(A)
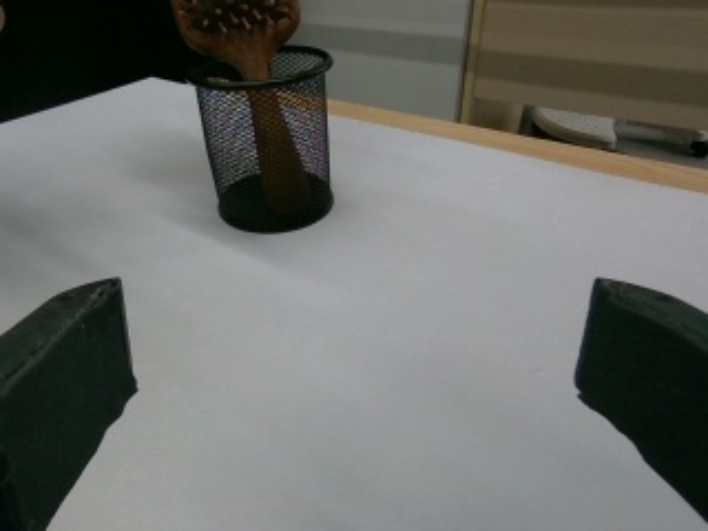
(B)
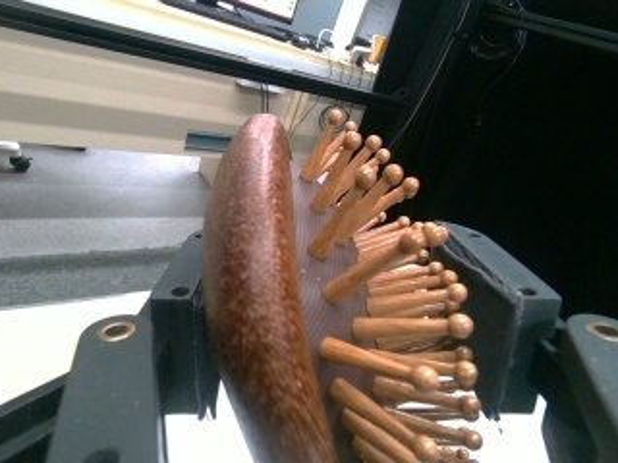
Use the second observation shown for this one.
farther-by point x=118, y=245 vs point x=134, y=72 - 23 cm
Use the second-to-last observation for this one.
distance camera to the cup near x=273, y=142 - 29 cm
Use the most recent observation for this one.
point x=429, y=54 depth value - 125 cm
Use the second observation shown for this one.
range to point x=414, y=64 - 127 cm
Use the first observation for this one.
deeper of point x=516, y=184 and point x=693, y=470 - point x=516, y=184
